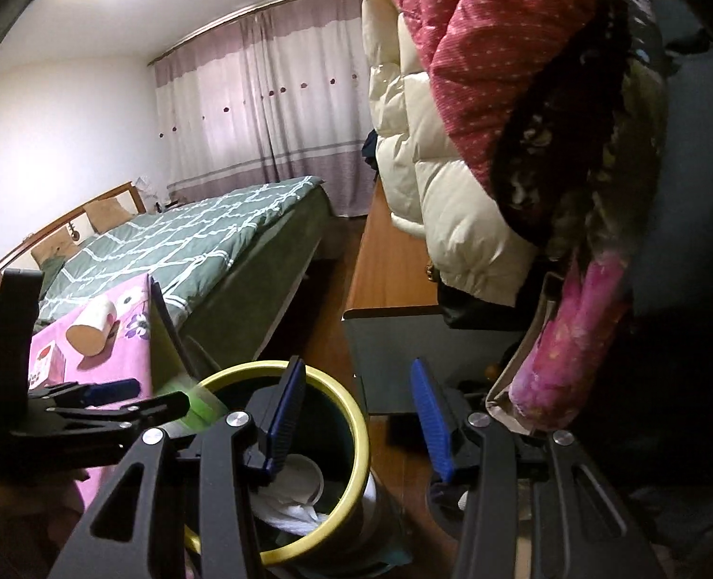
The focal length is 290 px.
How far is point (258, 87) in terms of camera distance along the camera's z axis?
2287mm

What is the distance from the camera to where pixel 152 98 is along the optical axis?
2.253 m

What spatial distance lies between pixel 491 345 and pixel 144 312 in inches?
26.72

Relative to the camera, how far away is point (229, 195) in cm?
208.1

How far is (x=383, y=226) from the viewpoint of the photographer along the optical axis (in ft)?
3.268

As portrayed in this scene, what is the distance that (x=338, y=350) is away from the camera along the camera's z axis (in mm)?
1350

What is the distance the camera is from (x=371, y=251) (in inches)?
32.89

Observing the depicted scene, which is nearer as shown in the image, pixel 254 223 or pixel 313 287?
pixel 254 223

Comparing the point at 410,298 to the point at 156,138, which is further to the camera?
the point at 156,138

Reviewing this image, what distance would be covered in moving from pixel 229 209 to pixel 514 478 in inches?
72.99

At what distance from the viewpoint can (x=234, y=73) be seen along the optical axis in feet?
7.209

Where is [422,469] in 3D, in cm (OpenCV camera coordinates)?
(20.4, 55.6, 76.4)

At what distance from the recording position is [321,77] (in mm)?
2214

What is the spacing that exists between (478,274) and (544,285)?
0.200 feet

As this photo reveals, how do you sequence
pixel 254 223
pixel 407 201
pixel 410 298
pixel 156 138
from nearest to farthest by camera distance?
1. pixel 407 201
2. pixel 410 298
3. pixel 254 223
4. pixel 156 138

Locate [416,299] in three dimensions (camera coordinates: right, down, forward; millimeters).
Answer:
(125, 22, 602)

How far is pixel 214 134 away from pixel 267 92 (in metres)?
0.748
